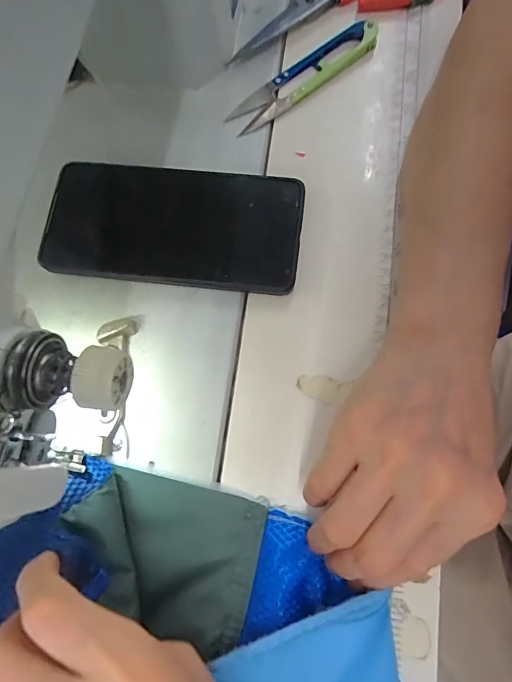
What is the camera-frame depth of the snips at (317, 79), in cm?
30.1
